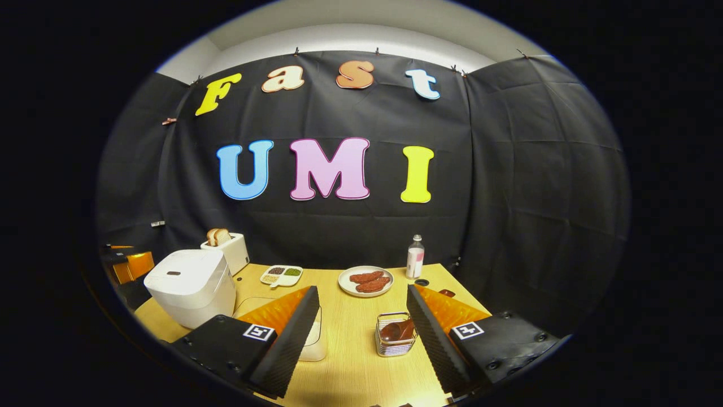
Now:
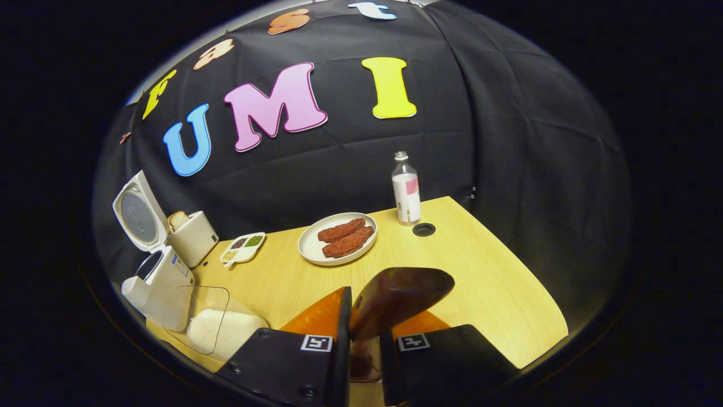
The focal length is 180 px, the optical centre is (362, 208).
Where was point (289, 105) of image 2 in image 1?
[344, 175]
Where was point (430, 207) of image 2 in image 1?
[426, 270]
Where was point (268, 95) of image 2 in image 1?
[329, 159]
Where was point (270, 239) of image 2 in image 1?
[306, 273]
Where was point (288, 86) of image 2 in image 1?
[346, 157]
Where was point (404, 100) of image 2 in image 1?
[424, 188]
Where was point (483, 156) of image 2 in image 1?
[470, 234]
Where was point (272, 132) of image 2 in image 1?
[325, 193]
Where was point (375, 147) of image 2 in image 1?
[396, 223]
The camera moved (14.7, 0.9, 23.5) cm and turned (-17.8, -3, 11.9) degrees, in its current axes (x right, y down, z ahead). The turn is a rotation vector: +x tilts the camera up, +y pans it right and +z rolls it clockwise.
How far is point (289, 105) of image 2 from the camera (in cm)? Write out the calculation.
In image 1: (344, 175)
Lens distortion: too large to triangulate
Depth by eye ≈ 48.2 cm
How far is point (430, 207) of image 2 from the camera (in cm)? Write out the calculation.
In image 1: (426, 270)
Lens distortion: too large to triangulate
Depth by eye ≈ 49.6 cm
